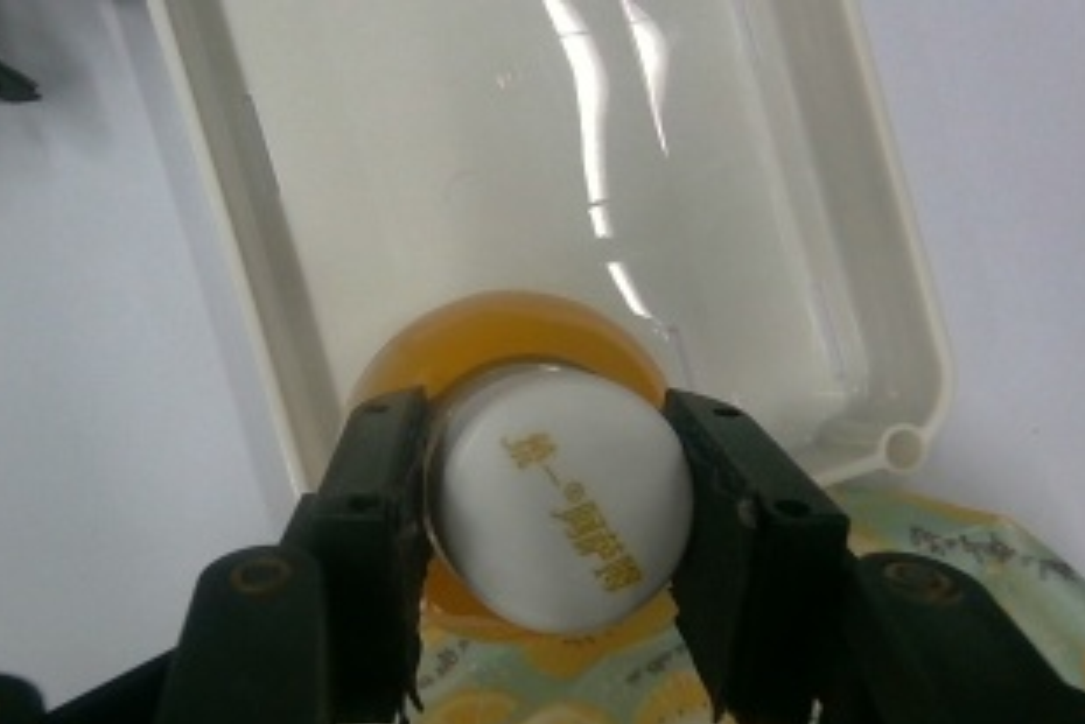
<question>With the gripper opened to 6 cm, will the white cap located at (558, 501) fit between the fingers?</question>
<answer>Yes.</answer>
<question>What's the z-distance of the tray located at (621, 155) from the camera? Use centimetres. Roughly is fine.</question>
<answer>I'd estimate 26 cm.</answer>
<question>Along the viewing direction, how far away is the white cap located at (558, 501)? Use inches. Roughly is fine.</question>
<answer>The white cap located at (558, 501) sits about 4 in away.</answer>
